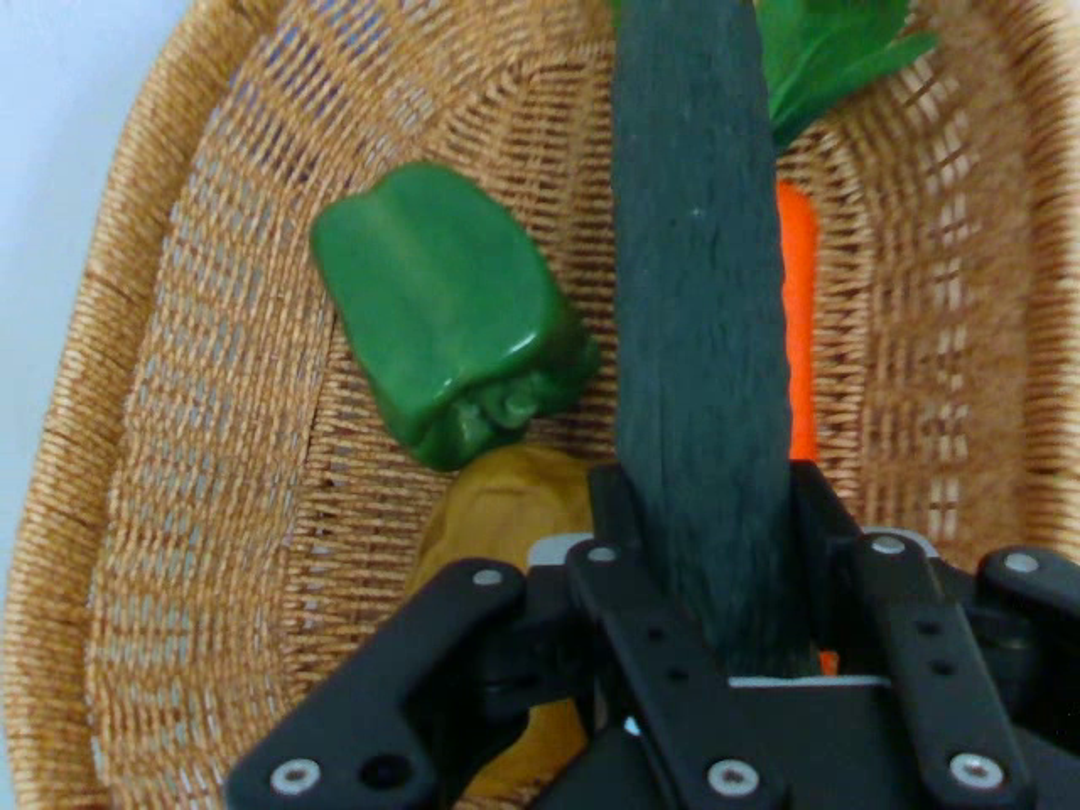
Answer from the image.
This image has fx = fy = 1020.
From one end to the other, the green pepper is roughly 8 centimetres.
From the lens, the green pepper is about 27 centimetres away.
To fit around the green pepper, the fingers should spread 6 centimetres.
